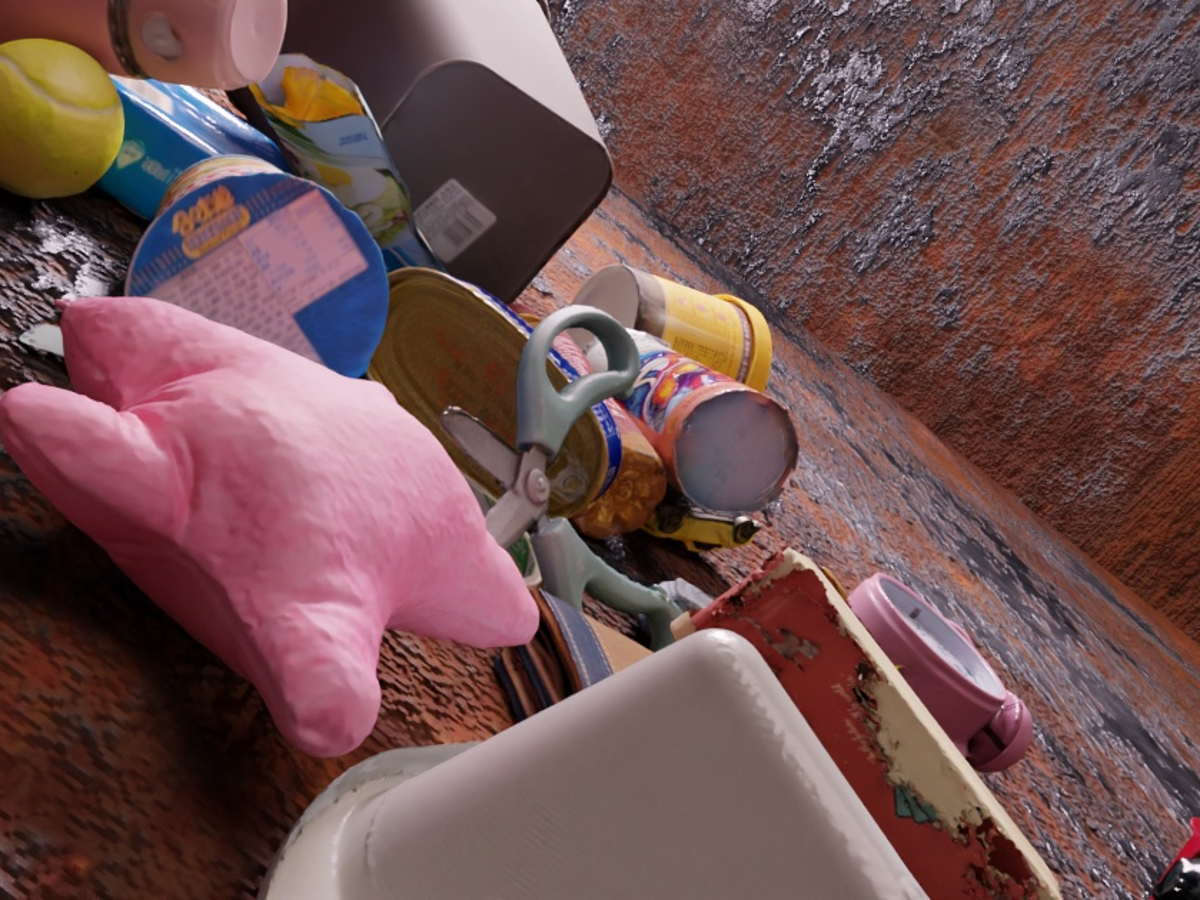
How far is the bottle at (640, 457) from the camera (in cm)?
73.7
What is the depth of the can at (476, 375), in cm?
64.0
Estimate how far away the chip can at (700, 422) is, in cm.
77.3
